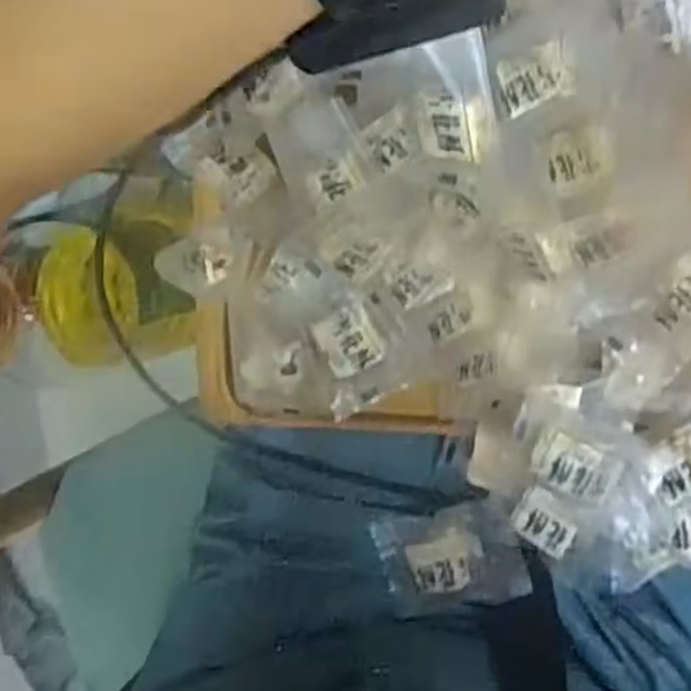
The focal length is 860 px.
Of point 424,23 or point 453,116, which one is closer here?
point 424,23

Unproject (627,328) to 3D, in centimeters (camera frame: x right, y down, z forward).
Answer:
(14.1, -0.8, 41.6)

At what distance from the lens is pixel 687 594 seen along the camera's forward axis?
1.435 ft

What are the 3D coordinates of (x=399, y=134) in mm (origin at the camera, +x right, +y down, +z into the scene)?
(27, -103, 412)

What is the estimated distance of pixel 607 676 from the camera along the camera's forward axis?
44.1cm

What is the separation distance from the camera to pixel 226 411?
1.675 feet

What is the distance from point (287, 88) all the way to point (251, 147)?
0.138 ft

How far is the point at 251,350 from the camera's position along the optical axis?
1.519 feet

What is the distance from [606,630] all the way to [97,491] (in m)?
0.402

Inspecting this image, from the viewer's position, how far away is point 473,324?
16.90 inches

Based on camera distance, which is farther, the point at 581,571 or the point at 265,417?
the point at 265,417

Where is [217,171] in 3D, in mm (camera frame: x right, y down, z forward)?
(-66, -93, 457)

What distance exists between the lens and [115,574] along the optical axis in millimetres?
695

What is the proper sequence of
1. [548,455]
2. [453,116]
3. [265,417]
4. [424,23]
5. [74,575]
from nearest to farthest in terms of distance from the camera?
[424,23], [453,116], [548,455], [265,417], [74,575]

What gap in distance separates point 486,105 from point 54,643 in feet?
1.663

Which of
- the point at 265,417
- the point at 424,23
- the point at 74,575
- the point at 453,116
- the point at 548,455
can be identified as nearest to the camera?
the point at 424,23

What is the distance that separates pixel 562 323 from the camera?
42.7cm

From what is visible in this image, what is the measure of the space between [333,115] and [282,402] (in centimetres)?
16.8

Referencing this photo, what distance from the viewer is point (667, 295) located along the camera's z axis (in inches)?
15.75

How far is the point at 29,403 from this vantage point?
115.9 centimetres

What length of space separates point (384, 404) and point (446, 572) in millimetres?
95

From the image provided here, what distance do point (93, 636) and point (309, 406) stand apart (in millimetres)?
308
